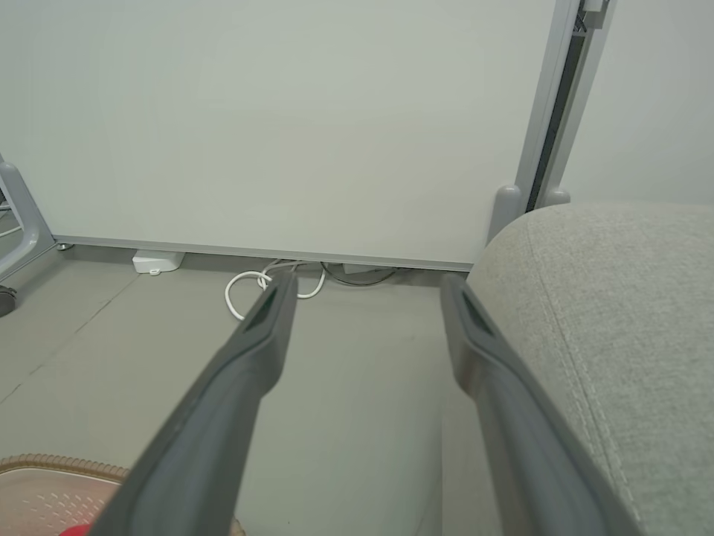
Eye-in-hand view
From the camera's viewpoint, the farther of the surface at (371, 405) and the surface at (448, 219) is the surface at (448, 219).
The distance between the lens and the surface at (45, 435) is five hundred twelve millimetres.
The distance between the lens and the surface at (707, 97) is four hundred sixty-eight millimetres.
The camera is separated from the surface at (603, 391) by one hundred fifty-seven millimetres.
The real-world distance between the surface at (707, 97) and the surface at (603, 391) is approximately five hundred seventy-seven millimetres.
From the lens, the surface at (607, 175) is about five hundred fifty-nine millimetres away.
The surface at (184, 65) and the surface at (45, 435) sit about five hundred seventy-nine millimetres from each other.
